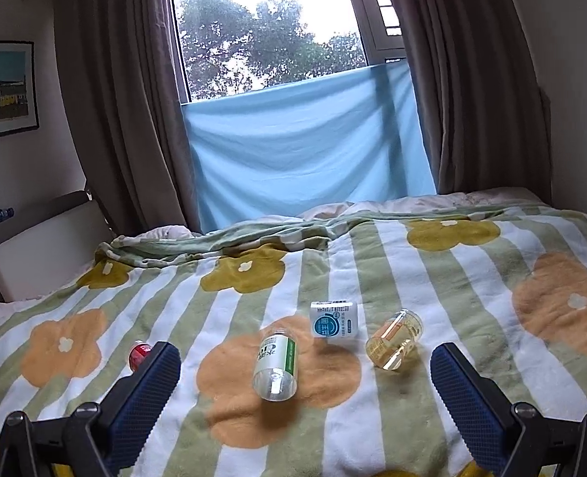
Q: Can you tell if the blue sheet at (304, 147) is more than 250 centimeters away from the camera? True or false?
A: false
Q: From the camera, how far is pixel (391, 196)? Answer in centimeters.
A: approximately 133.8 centimeters
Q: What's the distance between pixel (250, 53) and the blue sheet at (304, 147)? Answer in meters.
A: approximately 0.487 meters
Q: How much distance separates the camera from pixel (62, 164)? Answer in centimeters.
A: approximately 100.6 centimeters
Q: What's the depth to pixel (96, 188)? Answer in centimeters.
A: approximately 108.5 centimeters
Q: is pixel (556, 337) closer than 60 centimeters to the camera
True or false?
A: true
